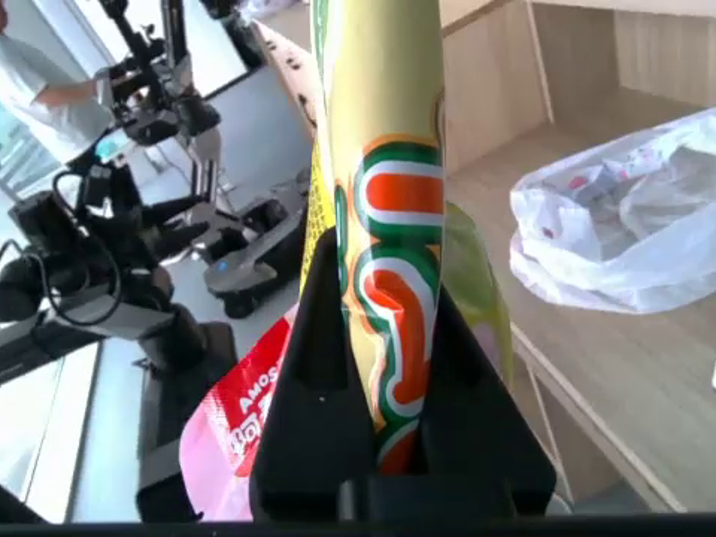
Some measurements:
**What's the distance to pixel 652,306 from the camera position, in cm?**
55.9 cm from the camera.

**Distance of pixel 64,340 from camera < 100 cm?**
yep

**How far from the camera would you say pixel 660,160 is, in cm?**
Around 63.9 cm.

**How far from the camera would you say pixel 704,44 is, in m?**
0.727 m or so.

